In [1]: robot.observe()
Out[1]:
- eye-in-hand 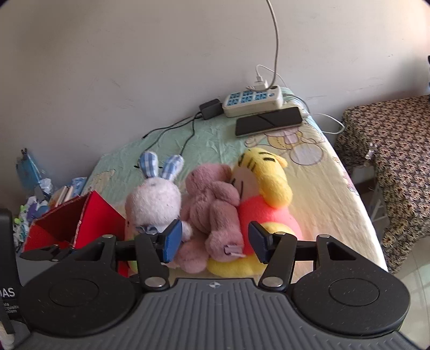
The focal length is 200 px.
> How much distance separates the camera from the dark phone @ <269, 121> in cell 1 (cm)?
Depth: 45.7 cm.
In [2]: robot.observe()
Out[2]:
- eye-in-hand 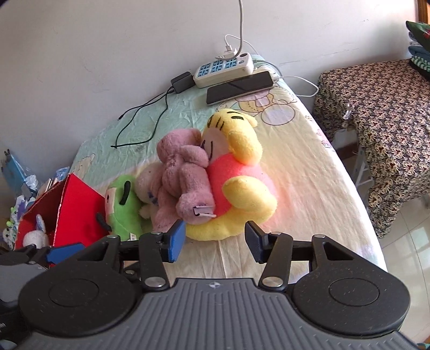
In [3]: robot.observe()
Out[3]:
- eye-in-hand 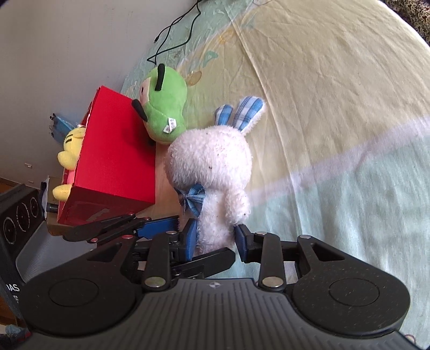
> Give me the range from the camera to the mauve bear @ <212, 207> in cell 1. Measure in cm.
23.6 cm from the camera.
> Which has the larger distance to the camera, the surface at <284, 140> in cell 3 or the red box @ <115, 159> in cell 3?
That would be the red box @ <115, 159> in cell 3.
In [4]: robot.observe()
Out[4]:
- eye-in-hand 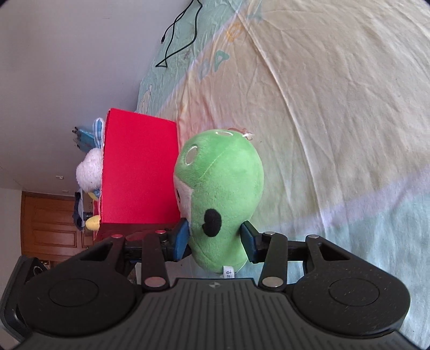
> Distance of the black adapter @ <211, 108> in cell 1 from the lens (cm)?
Its depth is about 57.0 cm.
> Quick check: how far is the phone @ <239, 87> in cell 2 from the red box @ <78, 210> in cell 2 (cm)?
My estimate is 42.5 cm.
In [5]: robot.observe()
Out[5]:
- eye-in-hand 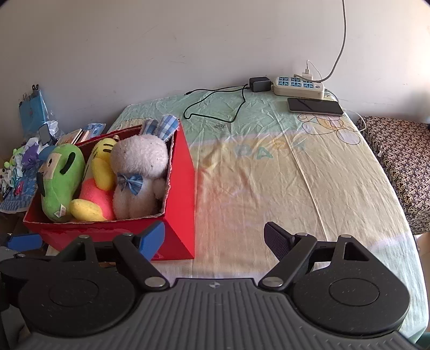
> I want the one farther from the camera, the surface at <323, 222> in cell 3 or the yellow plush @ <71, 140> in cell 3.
The yellow plush @ <71, 140> in cell 3 is the farther one.
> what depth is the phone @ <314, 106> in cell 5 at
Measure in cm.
Close to 49.9 cm.
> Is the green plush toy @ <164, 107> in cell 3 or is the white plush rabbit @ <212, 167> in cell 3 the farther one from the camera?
It's the green plush toy.
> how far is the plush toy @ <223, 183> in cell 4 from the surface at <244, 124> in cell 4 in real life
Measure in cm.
Roughly 11.1 cm in a straight line.
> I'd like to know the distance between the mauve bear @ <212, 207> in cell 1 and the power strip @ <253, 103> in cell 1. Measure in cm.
35.6 cm
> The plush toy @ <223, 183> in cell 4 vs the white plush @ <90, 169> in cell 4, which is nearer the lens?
I'd say the plush toy.
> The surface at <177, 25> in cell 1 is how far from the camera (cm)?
Maybe 44.2 cm.
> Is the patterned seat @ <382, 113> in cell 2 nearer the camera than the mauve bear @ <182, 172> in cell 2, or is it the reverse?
The mauve bear sits closer.
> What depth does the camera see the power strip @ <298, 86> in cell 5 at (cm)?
It's roughly 54.3 cm from the lens.
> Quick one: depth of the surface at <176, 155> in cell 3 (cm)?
Approximately 14.3 cm.
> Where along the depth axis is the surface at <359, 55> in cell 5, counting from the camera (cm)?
Estimated at 50.3 cm.
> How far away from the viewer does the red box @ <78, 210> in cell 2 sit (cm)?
That's 28.2 cm.
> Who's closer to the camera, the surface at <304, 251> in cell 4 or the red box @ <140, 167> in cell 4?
The surface at <304, 251> in cell 4.
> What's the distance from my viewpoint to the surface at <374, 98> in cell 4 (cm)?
9.9 cm from the camera.
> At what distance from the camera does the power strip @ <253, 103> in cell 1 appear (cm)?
Looks like 49.5 cm.
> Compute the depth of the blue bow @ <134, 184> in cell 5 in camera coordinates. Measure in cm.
I'd say 23.2 cm.
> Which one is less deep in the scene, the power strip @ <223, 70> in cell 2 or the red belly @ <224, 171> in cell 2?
The red belly is in front.
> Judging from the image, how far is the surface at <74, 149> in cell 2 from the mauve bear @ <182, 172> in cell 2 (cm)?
Approximately 76.2 cm.
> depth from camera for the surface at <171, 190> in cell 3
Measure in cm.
Estimated at 27.3 cm.
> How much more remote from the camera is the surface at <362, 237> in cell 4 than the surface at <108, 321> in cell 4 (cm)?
About 6.7 cm.
